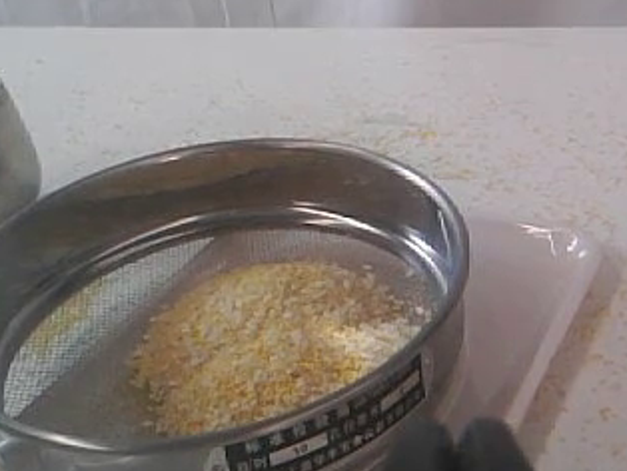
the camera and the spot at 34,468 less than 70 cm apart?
Yes.
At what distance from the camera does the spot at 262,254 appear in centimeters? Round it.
48 cm.
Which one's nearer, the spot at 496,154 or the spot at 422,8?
The spot at 496,154.
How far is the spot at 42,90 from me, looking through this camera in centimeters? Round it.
77 cm.
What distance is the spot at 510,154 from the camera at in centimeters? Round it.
55 cm.
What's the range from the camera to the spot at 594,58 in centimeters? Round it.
65 cm.
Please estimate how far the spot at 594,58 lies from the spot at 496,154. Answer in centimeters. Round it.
15 cm.
